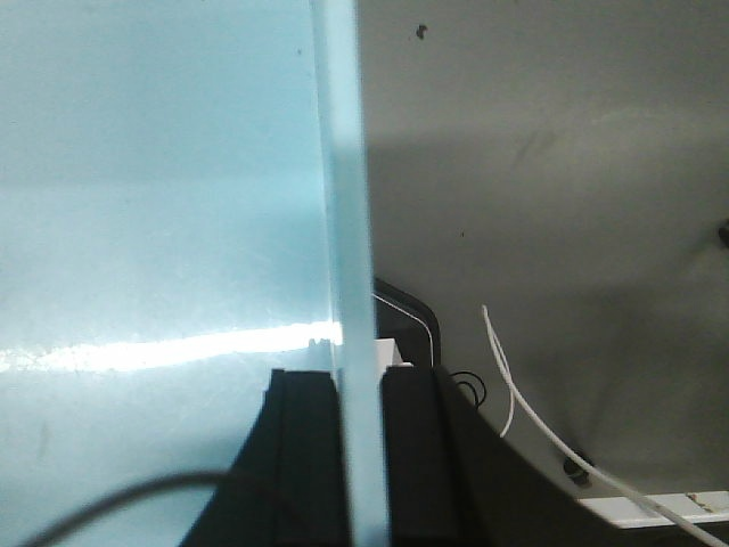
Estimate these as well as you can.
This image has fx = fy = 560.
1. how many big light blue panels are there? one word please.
one
2. Please tell me the depth of pixel (578, 125) as seen from the camera. Use a full sentence.
Pixel (578, 125) is at a depth of 100.6 cm.
3. Estimate how far from the lens pixel (587, 335) is. Use a full sentence.
Pixel (587, 335) sits 101.8 cm from the camera.
4. For pixel (404, 42) and pixel (361, 459), how much farther from the camera is the first? Use a full sentence.
Seen from the camera, pixel (404, 42) lies further off than pixel (361, 459) by about 93.1 cm.
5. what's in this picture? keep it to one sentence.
a close-up view with a large, shiny light blue surface on the left, a dull grey surface on the right, and dark gripper fingers, a white cable and some black items near the bottom.
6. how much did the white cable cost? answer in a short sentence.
i can't tell its price from the photo.
7. Identify the one closer to the camera: the point near (158, 171) or pixel (231, 529). Use a full sentence.
Between the point near (158, 171) and pixel (231, 529), the one closer to the camera is pixel (231, 529).
